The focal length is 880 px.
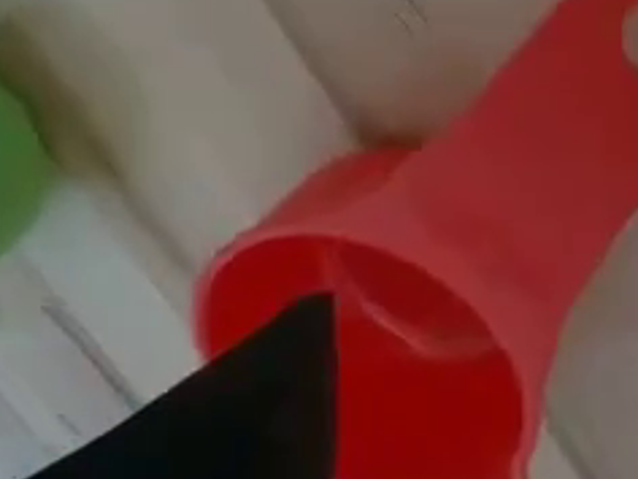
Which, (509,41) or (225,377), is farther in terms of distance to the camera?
(509,41)

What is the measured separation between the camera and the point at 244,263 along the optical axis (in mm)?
165

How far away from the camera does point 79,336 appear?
0.932ft

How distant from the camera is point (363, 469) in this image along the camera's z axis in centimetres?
17.8

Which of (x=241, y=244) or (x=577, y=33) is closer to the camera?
(x=577, y=33)

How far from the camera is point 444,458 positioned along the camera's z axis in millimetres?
172

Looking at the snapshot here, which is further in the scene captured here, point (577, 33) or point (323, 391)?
point (577, 33)

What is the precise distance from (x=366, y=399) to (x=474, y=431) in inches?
1.01

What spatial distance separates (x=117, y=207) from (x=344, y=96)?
82mm

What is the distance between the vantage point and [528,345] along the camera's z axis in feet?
0.446

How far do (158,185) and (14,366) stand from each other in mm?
114

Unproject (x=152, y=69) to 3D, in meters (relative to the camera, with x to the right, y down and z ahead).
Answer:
(-0.038, -0.040, 0.210)

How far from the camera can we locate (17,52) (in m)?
0.227

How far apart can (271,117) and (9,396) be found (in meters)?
0.174

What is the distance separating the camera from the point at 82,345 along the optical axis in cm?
28.5

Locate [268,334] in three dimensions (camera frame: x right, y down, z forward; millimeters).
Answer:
(-5, 10, 94)

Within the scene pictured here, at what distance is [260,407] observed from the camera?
0.249 ft

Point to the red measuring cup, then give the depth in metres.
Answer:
(428, 309), 0.181 metres
